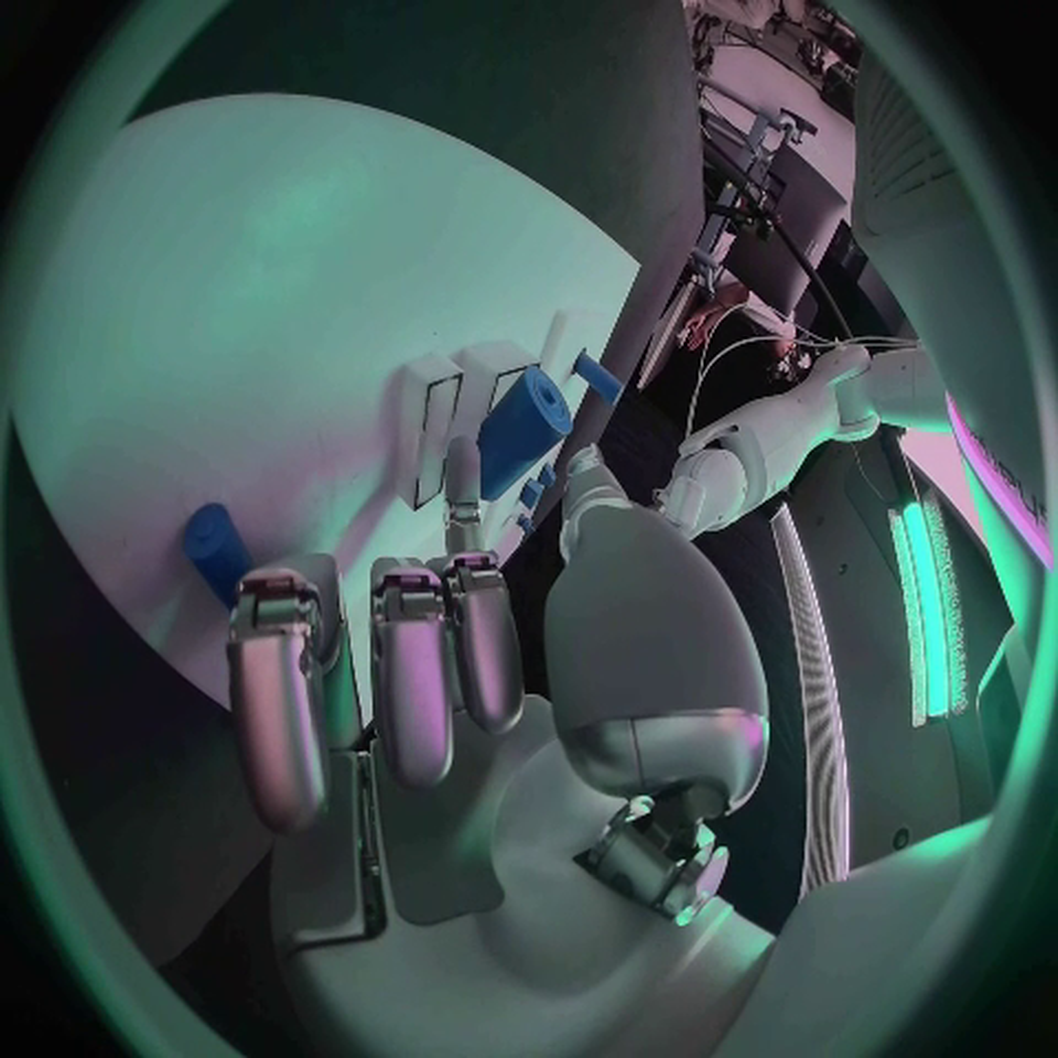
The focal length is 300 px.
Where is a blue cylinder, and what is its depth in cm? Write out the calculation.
Pixel: (530, 417)
Endpoints: (490, 413), (536, 459)
Size in the image = √((536 - 490)² + (459 - 413)²) = 65 px
Real size ≈ 2.7 cm
Depth = focal length · real size / size in the image = 300 · 2.7 / 65 = 12.5 cm
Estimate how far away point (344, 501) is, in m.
0.104
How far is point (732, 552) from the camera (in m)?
1.863
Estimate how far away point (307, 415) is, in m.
0.072
